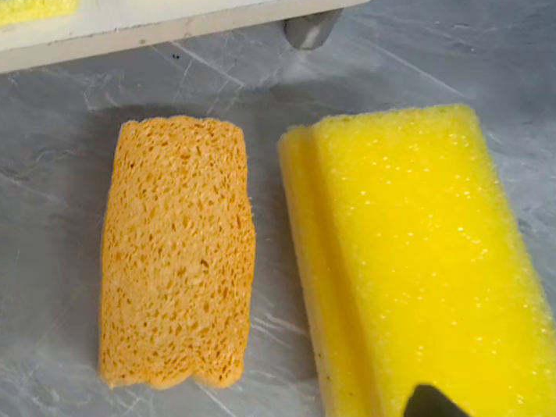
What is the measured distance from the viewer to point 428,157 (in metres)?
0.234

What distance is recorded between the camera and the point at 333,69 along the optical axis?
0.312m

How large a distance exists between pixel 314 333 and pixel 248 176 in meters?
0.082

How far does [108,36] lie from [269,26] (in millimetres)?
119

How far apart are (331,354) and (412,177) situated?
0.240 ft

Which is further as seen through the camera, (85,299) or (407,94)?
(407,94)

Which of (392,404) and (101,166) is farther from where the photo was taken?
(101,166)

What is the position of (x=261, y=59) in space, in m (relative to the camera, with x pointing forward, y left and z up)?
(0.302, 0.011, 0.081)

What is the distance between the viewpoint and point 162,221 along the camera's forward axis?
0.769 feet

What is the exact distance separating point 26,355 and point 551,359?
0.209 meters

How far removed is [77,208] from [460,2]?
0.259 meters

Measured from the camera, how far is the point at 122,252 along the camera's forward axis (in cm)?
22.6

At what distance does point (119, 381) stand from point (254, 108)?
0.150 metres

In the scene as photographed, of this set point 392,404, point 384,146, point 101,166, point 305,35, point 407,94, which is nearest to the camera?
point 392,404

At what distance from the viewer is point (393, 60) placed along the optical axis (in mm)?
323

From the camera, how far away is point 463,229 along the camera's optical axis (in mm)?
229

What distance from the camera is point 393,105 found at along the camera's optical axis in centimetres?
31.4

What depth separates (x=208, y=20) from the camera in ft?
0.762

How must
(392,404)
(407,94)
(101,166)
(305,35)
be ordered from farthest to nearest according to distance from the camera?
(407,94) > (305,35) > (101,166) > (392,404)

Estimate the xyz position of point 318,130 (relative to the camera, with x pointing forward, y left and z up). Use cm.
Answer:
(22.9, -1.5, 3.2)

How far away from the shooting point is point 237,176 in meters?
0.247

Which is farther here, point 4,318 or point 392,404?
point 4,318

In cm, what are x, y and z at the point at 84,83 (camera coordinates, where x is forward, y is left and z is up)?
(27.3, 10.8, 6.4)
